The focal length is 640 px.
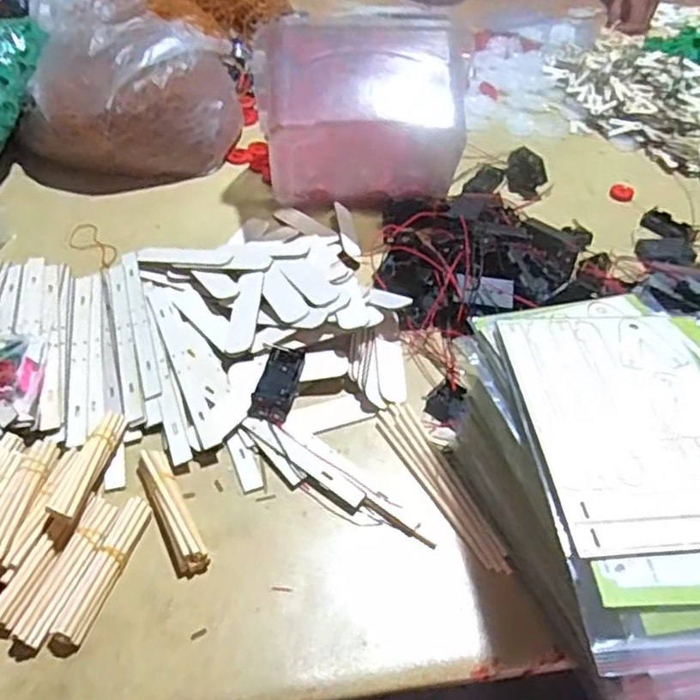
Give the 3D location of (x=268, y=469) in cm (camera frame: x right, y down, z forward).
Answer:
(-6.5, 9.6, 51.1)

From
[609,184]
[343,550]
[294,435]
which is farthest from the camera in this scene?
[609,184]

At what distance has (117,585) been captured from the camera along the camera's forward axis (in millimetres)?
446

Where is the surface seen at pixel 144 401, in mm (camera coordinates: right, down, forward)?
(-173, 44, 538)

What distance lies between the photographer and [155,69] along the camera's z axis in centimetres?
71.8

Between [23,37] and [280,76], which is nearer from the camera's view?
[280,76]

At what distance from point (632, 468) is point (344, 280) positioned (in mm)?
324

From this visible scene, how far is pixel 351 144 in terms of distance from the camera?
67.2 cm

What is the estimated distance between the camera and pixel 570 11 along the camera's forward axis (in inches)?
48.06

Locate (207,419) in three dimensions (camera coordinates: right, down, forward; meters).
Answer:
(-0.118, 0.058, 0.528)

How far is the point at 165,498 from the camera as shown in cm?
47.5

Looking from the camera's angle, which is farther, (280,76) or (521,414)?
(280,76)

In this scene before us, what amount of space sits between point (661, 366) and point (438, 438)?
0.590 feet

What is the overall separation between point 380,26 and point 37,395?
0.503 m

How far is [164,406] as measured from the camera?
53.7cm

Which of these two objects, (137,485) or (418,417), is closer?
(137,485)

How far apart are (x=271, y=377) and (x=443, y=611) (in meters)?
0.231

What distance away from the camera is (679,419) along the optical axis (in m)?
0.411

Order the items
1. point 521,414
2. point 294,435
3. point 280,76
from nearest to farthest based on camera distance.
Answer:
point 521,414 < point 294,435 < point 280,76

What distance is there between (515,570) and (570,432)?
0.126 metres

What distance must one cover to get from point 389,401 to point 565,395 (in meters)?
0.176

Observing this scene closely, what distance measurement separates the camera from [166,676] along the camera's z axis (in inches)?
16.03

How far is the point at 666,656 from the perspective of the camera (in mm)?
323
